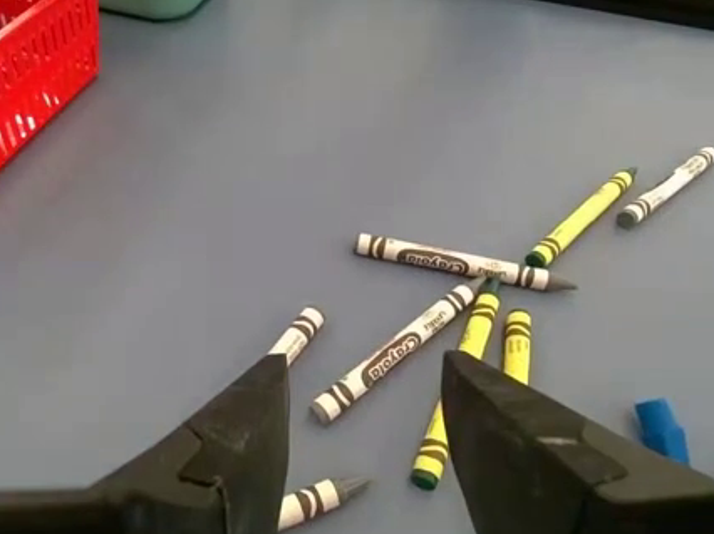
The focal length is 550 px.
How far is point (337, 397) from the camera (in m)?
0.181
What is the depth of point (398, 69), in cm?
32.3
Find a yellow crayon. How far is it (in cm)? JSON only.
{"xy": [569, 230], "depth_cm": 23.4}
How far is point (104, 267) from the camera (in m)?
0.221
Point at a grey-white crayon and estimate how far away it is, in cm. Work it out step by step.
Pixel: (377, 246)
Endpoints: (358, 243), (575, 285)
Span in the image = √((575 - 358)² + (285 - 243)²) = 221 px
Real span ≈ 9.0 cm
Distance = focal length · real span / span in the image = 550 · 9.0 / 221 = 22.4 cm
